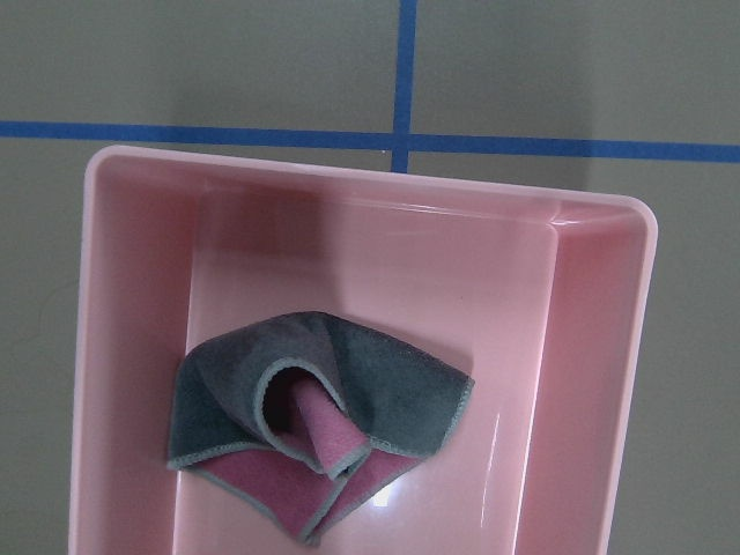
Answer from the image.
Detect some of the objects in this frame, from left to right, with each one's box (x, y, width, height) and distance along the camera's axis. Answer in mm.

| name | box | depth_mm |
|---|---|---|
| pink plastic bin | [69, 147, 588, 408] | 326 |
| gray and pink cloth | [168, 312, 305, 233] | 306 |

